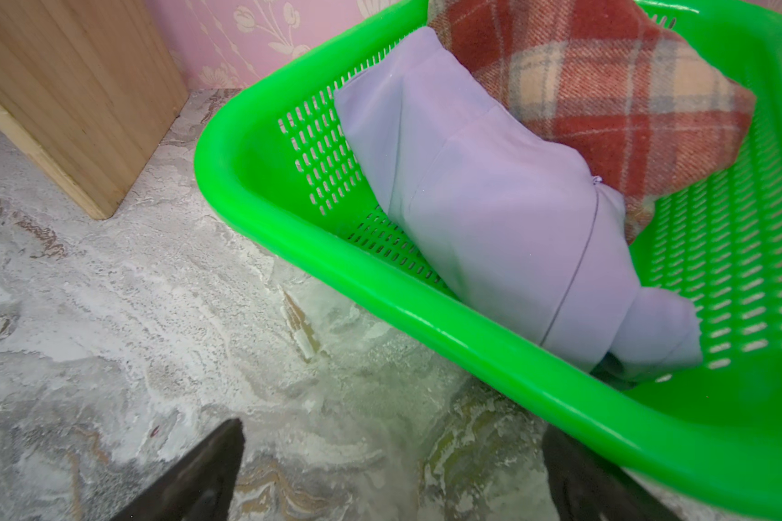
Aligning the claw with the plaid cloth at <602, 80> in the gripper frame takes 125 millimetres right and 96 millimetres up.
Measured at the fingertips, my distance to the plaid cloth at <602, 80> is 213 millimetres.
